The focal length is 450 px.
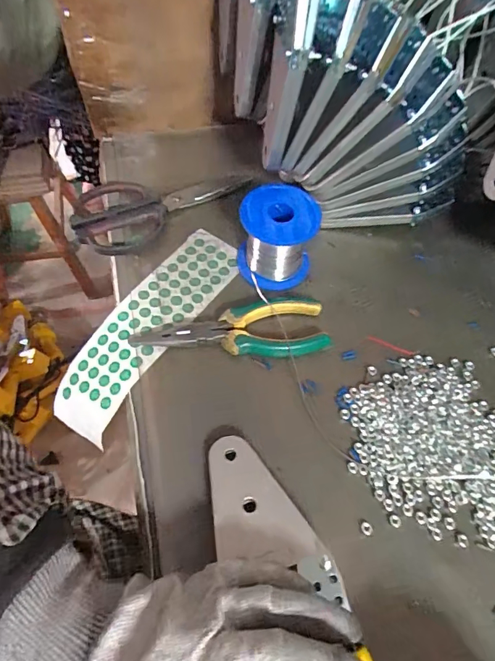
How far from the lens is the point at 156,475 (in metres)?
0.314

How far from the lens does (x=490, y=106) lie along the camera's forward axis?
0.369 metres

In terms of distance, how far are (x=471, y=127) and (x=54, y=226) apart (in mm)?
1094

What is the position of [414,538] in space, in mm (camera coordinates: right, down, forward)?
(110, 137, 297)

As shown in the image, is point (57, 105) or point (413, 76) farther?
point (57, 105)

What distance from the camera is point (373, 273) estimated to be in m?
0.420

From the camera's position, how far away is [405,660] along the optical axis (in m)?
0.262

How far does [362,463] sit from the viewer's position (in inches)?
12.62

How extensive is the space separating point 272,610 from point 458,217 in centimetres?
41.1

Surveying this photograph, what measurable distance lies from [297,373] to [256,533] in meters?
0.125

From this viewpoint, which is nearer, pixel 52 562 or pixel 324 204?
pixel 52 562

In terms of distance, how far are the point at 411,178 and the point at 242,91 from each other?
163 millimetres

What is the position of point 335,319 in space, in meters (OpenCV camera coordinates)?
(0.076, -0.010, 0.386)

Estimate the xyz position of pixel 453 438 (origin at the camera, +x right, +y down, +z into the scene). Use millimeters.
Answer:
(151, 79, 329)

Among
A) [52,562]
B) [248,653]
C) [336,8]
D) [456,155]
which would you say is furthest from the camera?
[456,155]

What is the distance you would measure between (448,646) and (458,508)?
82mm

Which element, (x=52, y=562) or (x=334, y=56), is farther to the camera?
(x=334, y=56)

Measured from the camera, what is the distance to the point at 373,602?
0.274 metres

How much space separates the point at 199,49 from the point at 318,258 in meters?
0.231

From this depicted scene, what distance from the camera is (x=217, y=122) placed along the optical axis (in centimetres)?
51.7

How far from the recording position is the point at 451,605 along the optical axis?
10.90 inches

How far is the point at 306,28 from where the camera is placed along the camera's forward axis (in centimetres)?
25.9

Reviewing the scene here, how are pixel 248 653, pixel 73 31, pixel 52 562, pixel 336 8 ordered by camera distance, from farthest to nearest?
1. pixel 73 31
2. pixel 336 8
3. pixel 52 562
4. pixel 248 653
